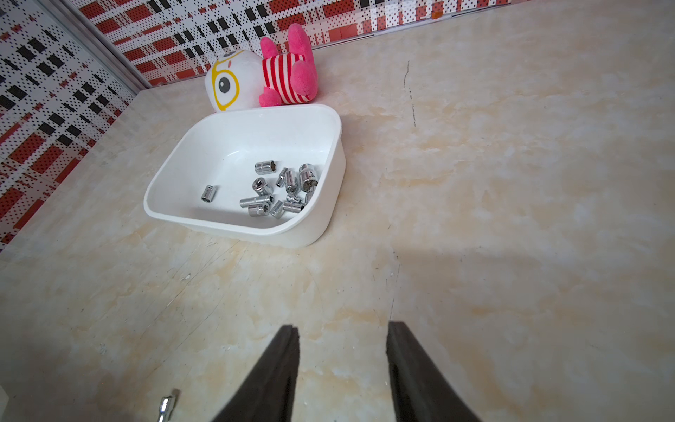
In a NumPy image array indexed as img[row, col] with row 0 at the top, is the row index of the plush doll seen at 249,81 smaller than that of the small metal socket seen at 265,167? yes
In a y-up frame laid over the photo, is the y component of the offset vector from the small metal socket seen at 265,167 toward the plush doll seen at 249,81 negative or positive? positive
